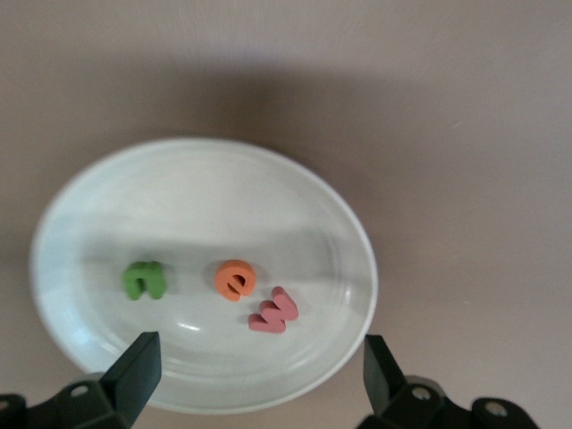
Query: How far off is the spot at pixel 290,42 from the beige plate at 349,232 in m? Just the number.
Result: 0.107
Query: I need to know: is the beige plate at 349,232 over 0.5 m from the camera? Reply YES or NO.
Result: NO
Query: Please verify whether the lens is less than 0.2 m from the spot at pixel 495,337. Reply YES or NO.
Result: NO
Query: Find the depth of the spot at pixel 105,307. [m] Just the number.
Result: 0.225
